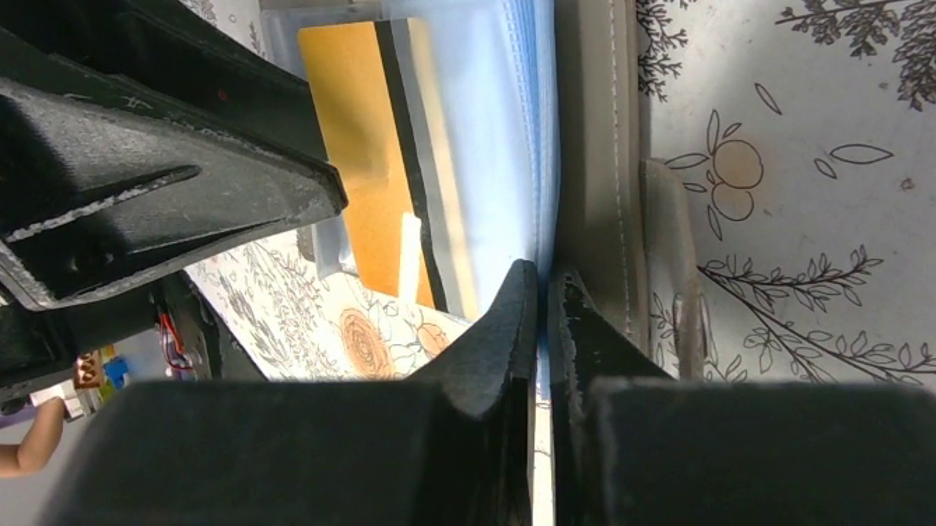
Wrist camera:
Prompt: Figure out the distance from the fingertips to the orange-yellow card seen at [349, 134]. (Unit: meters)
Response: 0.072 m

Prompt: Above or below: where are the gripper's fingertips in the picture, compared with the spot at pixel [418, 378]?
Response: above

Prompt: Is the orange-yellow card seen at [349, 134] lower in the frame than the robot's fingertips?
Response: no

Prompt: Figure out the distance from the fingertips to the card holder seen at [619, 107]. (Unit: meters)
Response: 0.047 m

